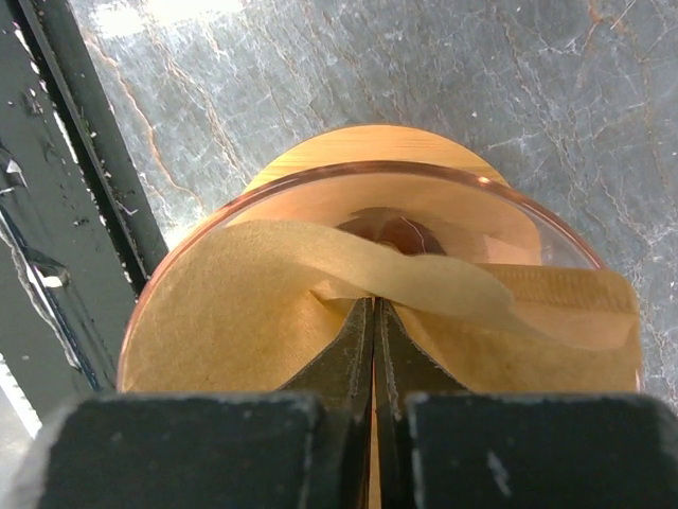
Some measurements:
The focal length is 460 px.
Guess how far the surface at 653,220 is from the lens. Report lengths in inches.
11.5
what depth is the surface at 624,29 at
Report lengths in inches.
10.0
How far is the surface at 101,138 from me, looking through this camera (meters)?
0.303
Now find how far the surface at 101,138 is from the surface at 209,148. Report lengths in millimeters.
70
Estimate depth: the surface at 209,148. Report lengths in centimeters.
29.7
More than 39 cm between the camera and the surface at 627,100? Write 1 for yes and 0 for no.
0
